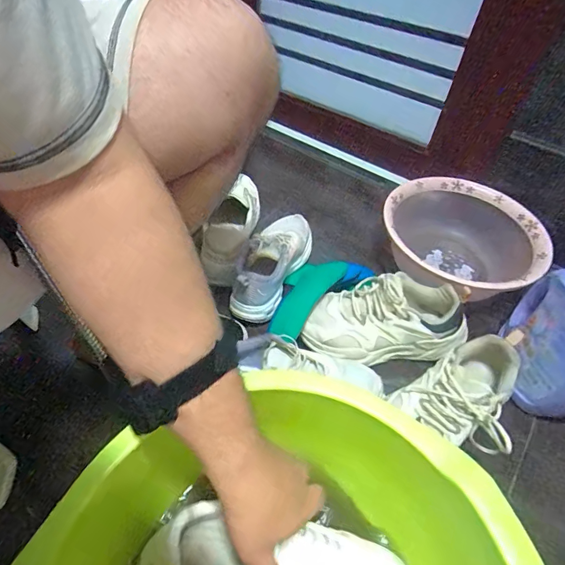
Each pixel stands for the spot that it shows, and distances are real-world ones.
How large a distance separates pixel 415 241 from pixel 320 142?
0.369m

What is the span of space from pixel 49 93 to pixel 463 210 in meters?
0.818

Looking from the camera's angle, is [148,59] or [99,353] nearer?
[148,59]

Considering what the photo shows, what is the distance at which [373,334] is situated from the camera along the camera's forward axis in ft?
2.047

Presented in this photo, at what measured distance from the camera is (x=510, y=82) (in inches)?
24.64

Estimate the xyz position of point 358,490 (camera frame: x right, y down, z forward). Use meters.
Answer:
(0.089, 0.245, 0.478)

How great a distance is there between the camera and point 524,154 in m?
0.784

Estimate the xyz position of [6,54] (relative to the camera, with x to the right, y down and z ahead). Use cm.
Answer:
(-12.3, -10.2, 16.9)

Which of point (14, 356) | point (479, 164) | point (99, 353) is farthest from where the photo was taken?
point (479, 164)

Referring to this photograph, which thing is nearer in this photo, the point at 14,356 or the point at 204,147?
the point at 204,147

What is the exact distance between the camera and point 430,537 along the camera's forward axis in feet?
1.340

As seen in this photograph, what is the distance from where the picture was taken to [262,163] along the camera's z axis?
0.963m

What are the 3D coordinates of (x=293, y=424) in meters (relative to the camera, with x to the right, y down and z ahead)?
(0.013, 0.175, 0.493)

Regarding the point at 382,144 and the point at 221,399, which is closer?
the point at 221,399

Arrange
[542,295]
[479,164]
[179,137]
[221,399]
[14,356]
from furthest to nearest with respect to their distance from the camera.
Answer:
[479,164], [542,295], [14,356], [179,137], [221,399]

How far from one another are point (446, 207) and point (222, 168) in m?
0.627

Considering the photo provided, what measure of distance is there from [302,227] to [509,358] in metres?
0.410

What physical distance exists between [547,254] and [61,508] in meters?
0.788

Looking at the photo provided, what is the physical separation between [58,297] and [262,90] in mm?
269

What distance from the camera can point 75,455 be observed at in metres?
0.525

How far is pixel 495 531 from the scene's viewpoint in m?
0.343

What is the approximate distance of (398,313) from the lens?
0.603 meters

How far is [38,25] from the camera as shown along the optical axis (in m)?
0.171
